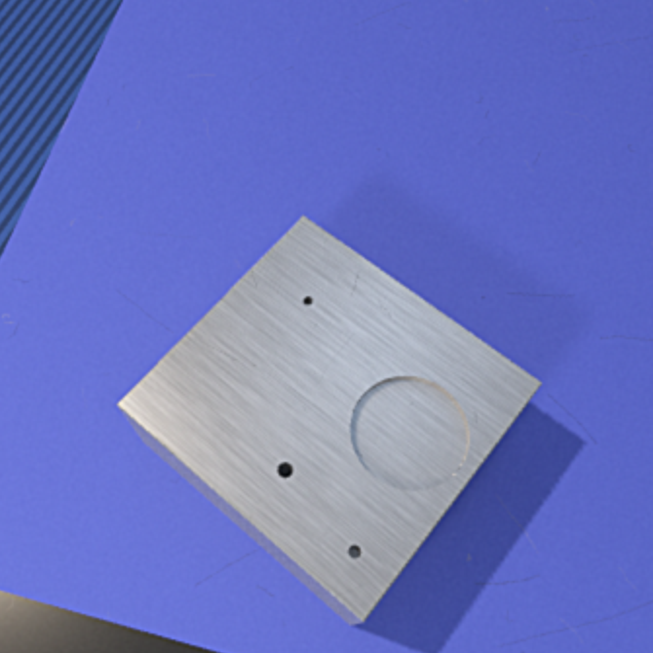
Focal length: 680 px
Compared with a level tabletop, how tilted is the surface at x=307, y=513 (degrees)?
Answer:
0
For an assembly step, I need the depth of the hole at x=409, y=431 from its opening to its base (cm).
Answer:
0.4
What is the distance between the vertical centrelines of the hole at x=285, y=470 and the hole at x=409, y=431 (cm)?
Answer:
4.8
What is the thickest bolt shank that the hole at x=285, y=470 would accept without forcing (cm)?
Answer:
0.6
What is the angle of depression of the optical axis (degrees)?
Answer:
65
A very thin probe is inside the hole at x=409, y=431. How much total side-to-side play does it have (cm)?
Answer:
4.4
